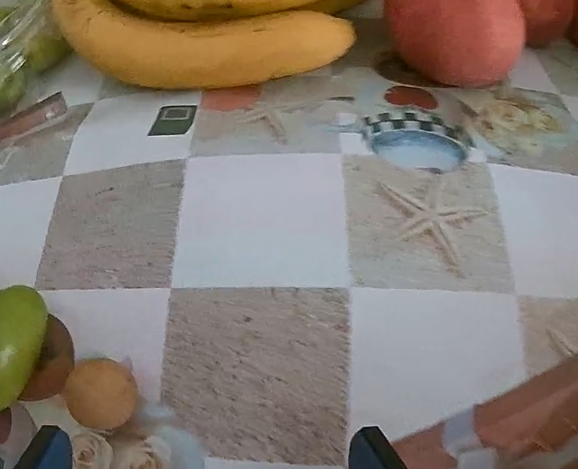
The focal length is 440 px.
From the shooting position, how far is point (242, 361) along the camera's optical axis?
0.474ft

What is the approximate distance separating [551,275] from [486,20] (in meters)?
0.11

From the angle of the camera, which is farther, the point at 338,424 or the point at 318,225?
the point at 318,225

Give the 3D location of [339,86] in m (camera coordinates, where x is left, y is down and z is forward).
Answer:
(-0.027, -0.074, 0.212)

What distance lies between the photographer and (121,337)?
0.15 metres

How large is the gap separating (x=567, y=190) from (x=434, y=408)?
0.12 metres

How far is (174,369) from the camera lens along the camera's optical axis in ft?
0.47

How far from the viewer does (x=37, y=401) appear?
0.464 ft

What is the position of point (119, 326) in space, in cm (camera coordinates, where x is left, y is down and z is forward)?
(6.3, 3.4, 15.4)

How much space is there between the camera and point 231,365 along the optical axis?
0.14 m

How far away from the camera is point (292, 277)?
15.8cm

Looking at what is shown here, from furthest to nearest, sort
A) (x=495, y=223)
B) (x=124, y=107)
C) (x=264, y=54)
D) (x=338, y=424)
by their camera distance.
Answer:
(x=124, y=107)
(x=264, y=54)
(x=495, y=223)
(x=338, y=424)

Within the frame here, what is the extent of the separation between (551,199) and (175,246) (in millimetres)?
163

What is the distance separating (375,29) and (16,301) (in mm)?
234

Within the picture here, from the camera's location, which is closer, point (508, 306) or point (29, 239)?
point (508, 306)

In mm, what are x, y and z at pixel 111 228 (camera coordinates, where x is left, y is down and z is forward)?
(74, -4, 176)

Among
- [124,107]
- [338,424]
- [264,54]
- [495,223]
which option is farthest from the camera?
[124,107]

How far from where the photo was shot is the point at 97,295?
6.35 inches

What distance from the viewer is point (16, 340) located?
13.1 cm

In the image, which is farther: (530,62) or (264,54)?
(530,62)

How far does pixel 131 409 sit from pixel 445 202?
14.1cm

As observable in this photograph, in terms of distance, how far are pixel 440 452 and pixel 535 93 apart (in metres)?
0.19

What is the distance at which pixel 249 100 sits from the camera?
0.21 metres
